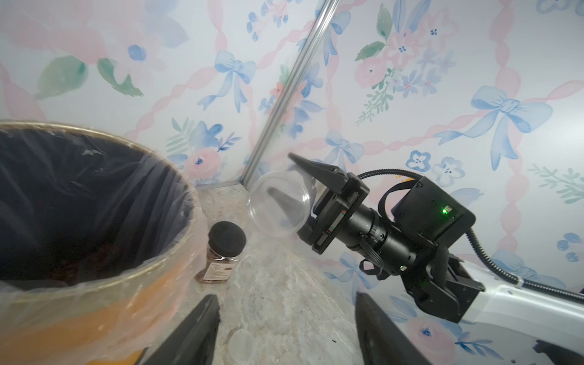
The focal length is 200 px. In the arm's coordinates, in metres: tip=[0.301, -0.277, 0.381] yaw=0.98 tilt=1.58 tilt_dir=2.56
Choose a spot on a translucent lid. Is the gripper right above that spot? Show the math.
Translucent lid: pixel (242, 344)
Going straight down, the gripper lands: below the image
Offset right in the image ≈ 0.095 m
Offset up in the image ≈ 0.177 m
Image right, in the arm's axes = (cos(yaw), sin(yaw)) = (cos(0.98), sin(0.98)) = (0.557, 0.830)
Image up, in the arm's axes = (-sin(yaw), cos(yaw)) = (-0.830, 0.557)
Move = offset right × image right + offset up × image up = 0.095 × (0.557, 0.830) + 0.177 × (-0.830, 0.557) = (-0.094, 0.177) m
Target = tip + move = (0.301, -0.277) + (-0.094, 0.177) = (0.207, -0.100) m
Distance to move = √((-0.094)² + 0.177²) = 0.200 m
Lined up (within 0.02 m)? 0.200 ≥ 0.02, so no
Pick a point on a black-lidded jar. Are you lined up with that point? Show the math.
Black-lidded jar: pixel (223, 252)
Going straight down, the gripper lands: below the image
Offset right in the image ≈ -0.014 m
Offset up in the image ≈ 0.262 m
Image right, in the arm's axes = (cos(yaw), sin(yaw)) = (cos(0.98), sin(0.98)) = (0.557, 0.830)
Image up, in the arm's axes = (-sin(yaw), cos(yaw)) = (-0.830, 0.557)
Move = offset right × image right + offset up × image up = -0.014 × (0.557, 0.830) + 0.262 × (-0.830, 0.557) = (-0.225, 0.134) m
Target = tip + move = (0.301, -0.277) + (-0.225, 0.134) = (0.076, -0.143) m
Distance to move = √((-0.225)² + 0.134²) = 0.262 m
Lined up (within 0.02 m)? 0.262 ≥ 0.02, so no
